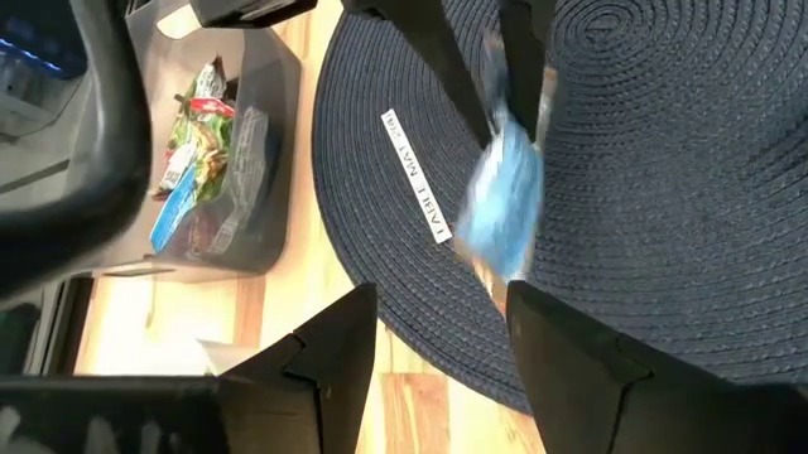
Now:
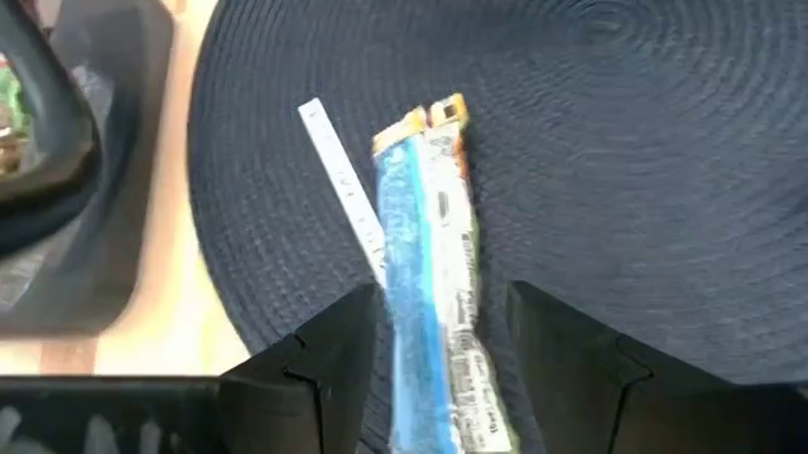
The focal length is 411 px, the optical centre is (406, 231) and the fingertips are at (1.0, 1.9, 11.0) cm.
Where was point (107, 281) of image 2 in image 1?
[270, 239]
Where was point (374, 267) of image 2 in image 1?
[429, 223]
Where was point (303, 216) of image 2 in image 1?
[384, 191]
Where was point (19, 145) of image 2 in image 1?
[221, 159]
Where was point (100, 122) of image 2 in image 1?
[261, 141]
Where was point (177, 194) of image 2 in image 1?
[308, 181]
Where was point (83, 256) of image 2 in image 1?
[256, 223]
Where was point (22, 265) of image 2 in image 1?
[225, 227]
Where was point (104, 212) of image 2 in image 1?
[266, 194]
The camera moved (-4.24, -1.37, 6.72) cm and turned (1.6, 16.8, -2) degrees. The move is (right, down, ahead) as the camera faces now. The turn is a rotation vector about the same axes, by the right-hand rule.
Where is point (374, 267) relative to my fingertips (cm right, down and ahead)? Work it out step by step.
Match in image 1: (429, 223)
Lens distortion: small
With the camera's turn undone = (429, 223) rotated by (-1.6, -16.8, 2) degrees = (307, 233)
Disparity in x = 307 - 374 = -67 px
Pixels from centre = 307 - 406 = -99 px
Depth = (focal length * move right - pixels from centre * move ahead) / disparity = (411 * (-4.24) - (-99) * 6.72) / (-67) = (-1742.64 - (-665.28)) / (-67) = -1077.36 / (-67) = 16.1 cm
Right of the camera = (x - centre x) * depth / focal length = (374 - 406) * 16.1 / 411 = -1.3 cm
Down from the camera = (y - centre y) * depth / focal length = (267 - 231) * 16.1 / 411 = 1.4 cm
From the fingertips = (right, down, depth) - fingertips = (-1.3, 1.4, 16.1) - (1.0, 1.9, 11.0) = (-2.3, -0.5, 5.1) cm
Is that point where the fingertips would close? no
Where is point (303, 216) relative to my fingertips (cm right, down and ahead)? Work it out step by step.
Match in image 1: (384, 191)
Lens distortion: small
With the camera's turn undone = (384, 191) rotated by (-1.6, -16.8, 2) degrees = (259, 198)
Disparity in x = 259 - 303 = -44 px
Pixels from centre = 259 - 406 = -147 px
Depth = (focal length * move right - pixels from centre * move ahead) / disparity = (411 * (-4.24) - (-147) * 6.72) / (-44) = (-1742.64 - (-987.84)) / (-44) = -754.8 / (-44) = 17.2 cm
Right of the camera = (x - centre x) * depth / focal length = (303 - 406) * 17.2 / 411 = -4.3 cm
Down from the camera = (y - centre y) * depth / focal length = (216 - 231) * 17.2 / 411 = -0.6 cm
From the fingertips = (right, down, depth) - fingertips = (-4.3, -0.6, 17.2) - (1.0, 1.9, 11.0) = (-5.3, -2.5, 6.2) cm
Is that point where the fingertips would close? no
